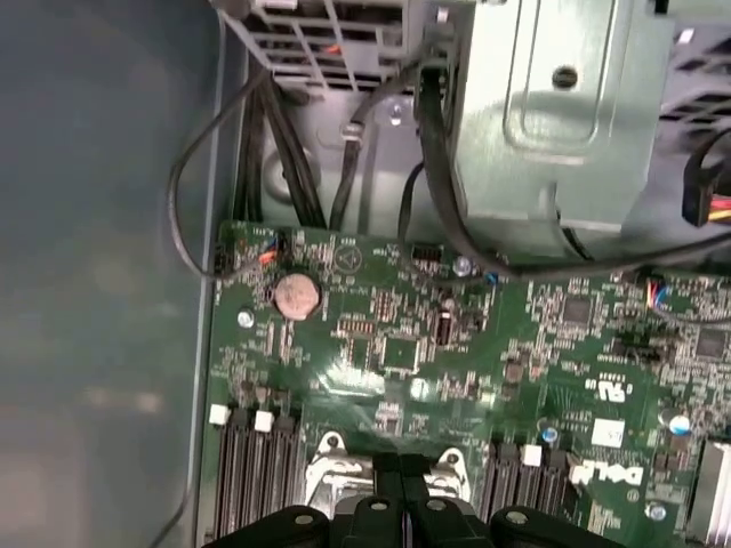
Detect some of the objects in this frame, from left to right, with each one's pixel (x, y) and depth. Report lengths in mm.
black memory slot: [226, 434]; 210 mm
black memory slot: [237, 481]; 215 mm
black cable: [276, 115]; 202 mm
black memory slot: [292, 482]; 212 mm
green circuit board: [334, 329]; 206 mm
black cable: [395, 85]; 176 mm
black cable: [406, 206]; 214 mm
black cable: [438, 169]; 123 mm
black memory slot: [484, 507]; 205 mm
black memory slot: [507, 462]; 194 mm
black memory slot: [529, 476]; 201 mm
black cable: [569, 234]; 197 mm
black cable: [666, 315]; 179 mm

